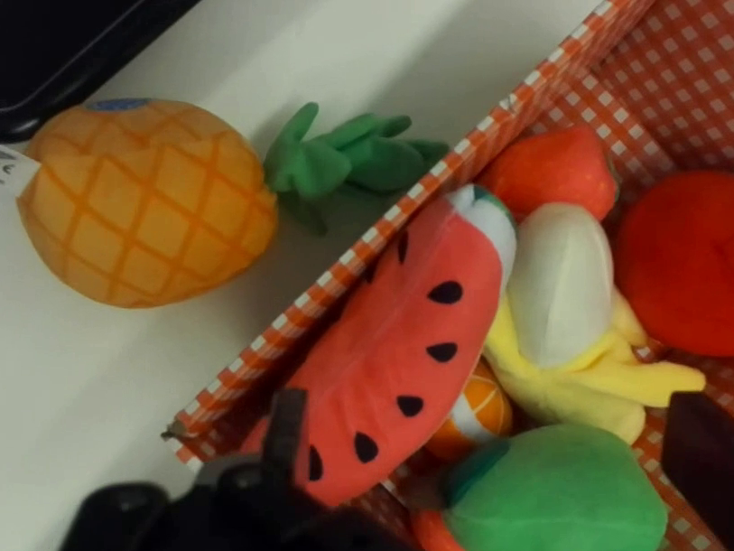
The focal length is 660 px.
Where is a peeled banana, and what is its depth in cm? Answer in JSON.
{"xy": [562, 281], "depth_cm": 23.8}
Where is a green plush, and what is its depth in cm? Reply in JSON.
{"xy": [562, 497], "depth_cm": 24.0}
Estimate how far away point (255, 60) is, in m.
0.304
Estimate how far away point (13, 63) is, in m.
0.299
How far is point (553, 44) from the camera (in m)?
0.310
